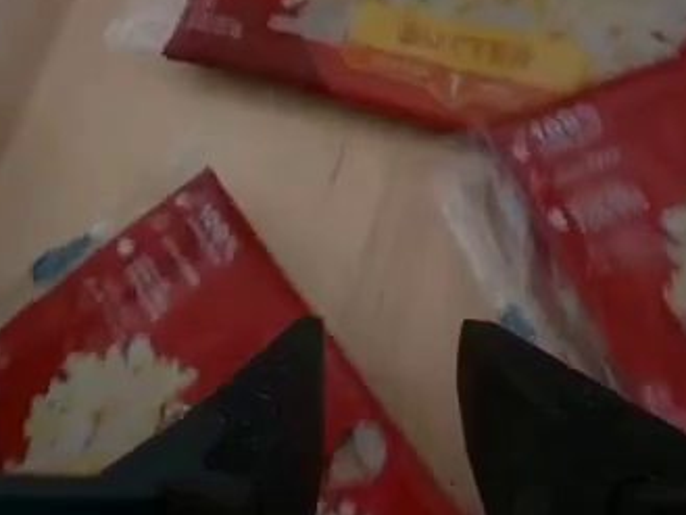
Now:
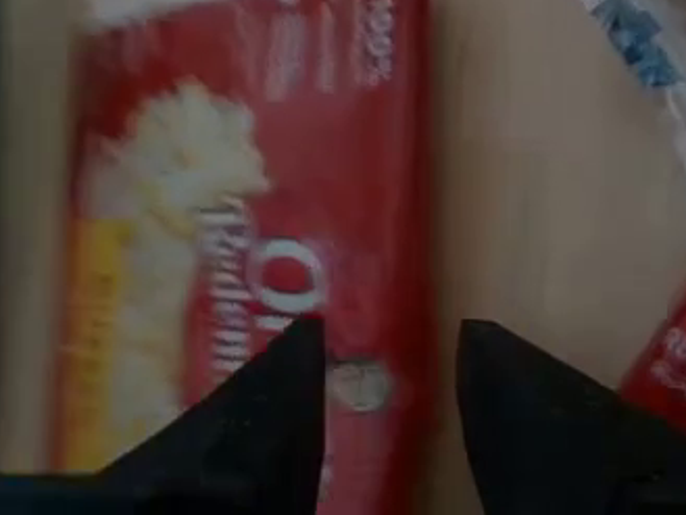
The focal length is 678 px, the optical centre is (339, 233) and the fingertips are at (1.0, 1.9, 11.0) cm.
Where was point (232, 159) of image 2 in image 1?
[152, 380]
